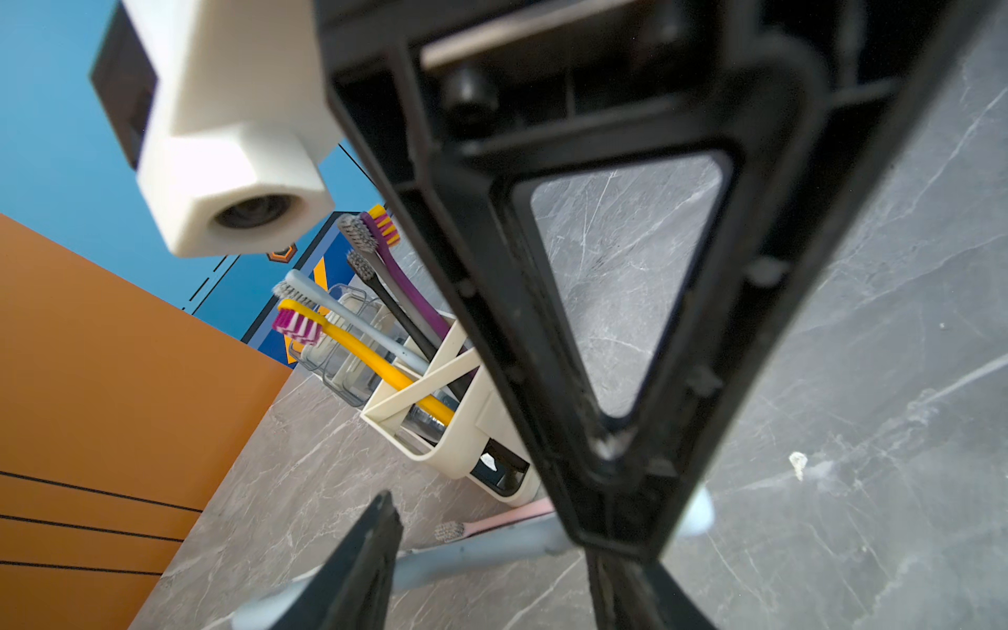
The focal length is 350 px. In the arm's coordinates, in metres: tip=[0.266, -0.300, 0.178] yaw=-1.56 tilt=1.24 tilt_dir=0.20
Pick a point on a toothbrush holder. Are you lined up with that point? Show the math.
Toothbrush holder: pixel (463, 430)
Where the gripper would land if it went straight down: (635, 579)
Offset right in the image ≈ -0.051 m
Offset up in the image ≈ 0.054 m
Image right, in the arm's axes = (cos(yaw), sin(yaw)) = (cos(-1.56), sin(-1.56)) = (0.011, -1.000)
Image up, in the arm's axes = (-sin(yaw), cos(yaw)) = (1.000, 0.011)
Move = offset right * image right + offset up * image up = -0.051 * (0.011, -1.000) + 0.054 * (1.000, 0.011) = (0.053, 0.052) m
Goal = tip + move = (0.266, -0.300) + (0.053, 0.052) = (0.319, -0.248) m
Length of the move = sqrt(0.053^2 + 0.052^2) = 0.074 m
Lined up (within 0.02 m)? 0.074 >= 0.02, so no
